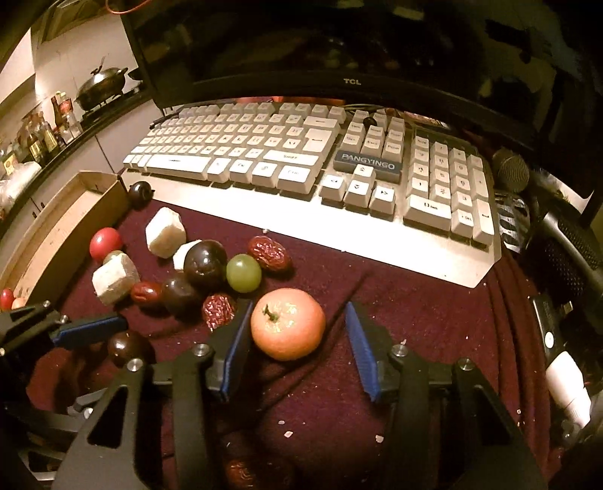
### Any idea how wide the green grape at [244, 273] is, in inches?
0.8

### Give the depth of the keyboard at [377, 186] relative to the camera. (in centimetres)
15.2

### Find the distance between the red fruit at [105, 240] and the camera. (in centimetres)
14.1

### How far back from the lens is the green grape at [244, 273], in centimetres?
12.3

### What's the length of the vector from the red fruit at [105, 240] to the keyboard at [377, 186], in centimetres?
21.8

